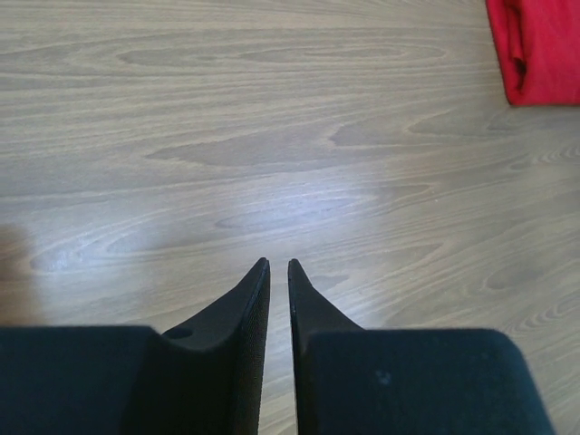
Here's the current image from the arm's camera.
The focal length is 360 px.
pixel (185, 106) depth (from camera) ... 339 mm
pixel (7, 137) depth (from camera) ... 287 mm
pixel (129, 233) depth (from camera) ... 313 mm
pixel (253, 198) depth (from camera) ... 355 mm
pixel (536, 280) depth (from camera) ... 486 mm
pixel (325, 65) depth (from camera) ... 396 mm
